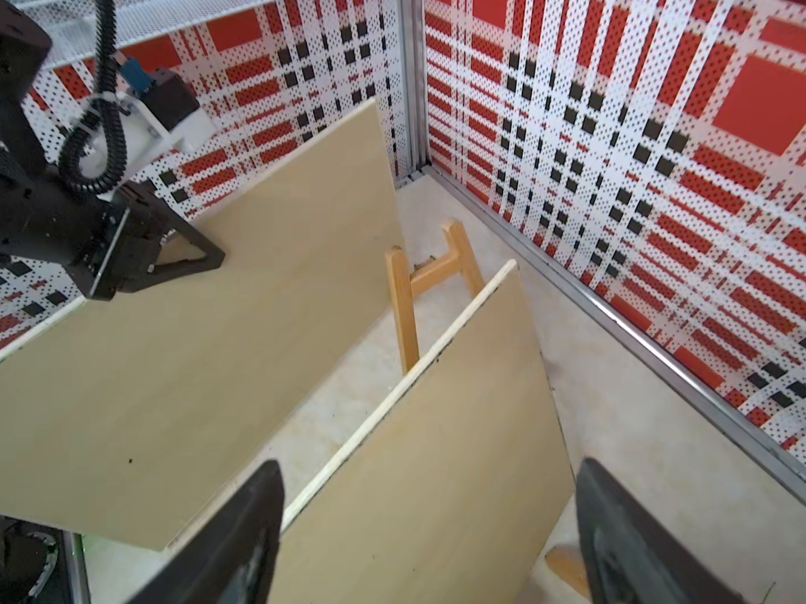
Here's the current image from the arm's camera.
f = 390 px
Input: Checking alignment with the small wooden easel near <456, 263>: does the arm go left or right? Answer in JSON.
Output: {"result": "right"}
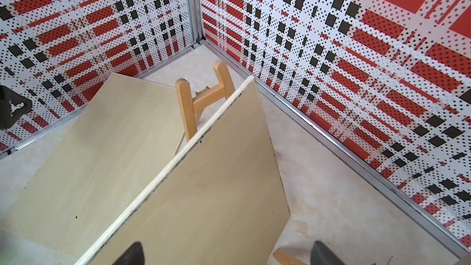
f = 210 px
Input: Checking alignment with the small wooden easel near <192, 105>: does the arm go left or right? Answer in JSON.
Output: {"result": "left"}
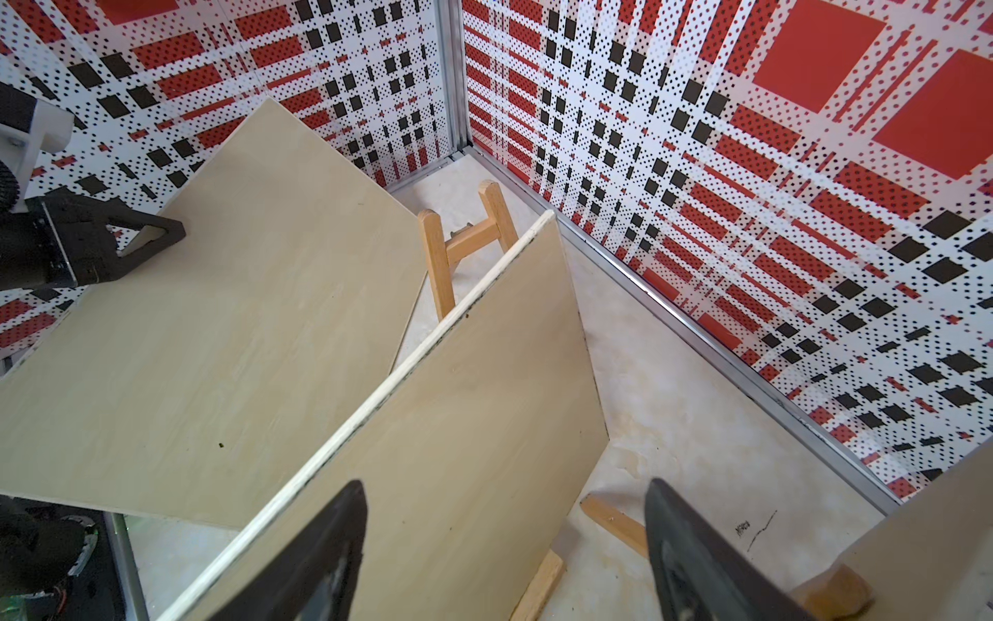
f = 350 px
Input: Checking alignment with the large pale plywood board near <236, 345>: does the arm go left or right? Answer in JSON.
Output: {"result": "left"}
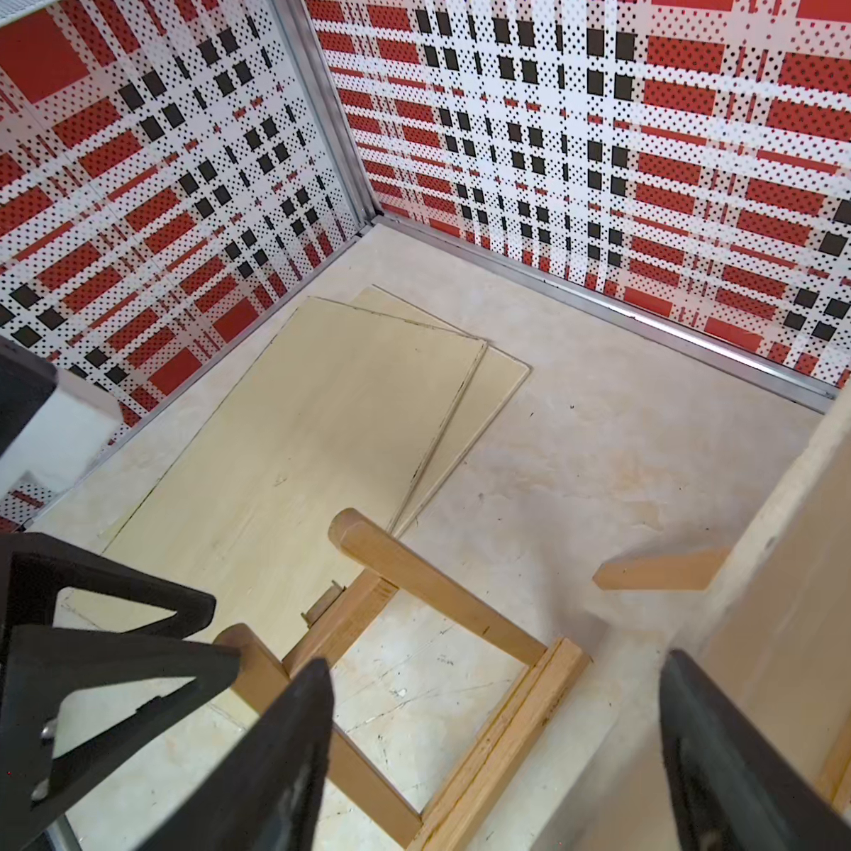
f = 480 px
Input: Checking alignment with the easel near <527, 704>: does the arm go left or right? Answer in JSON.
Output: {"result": "right"}
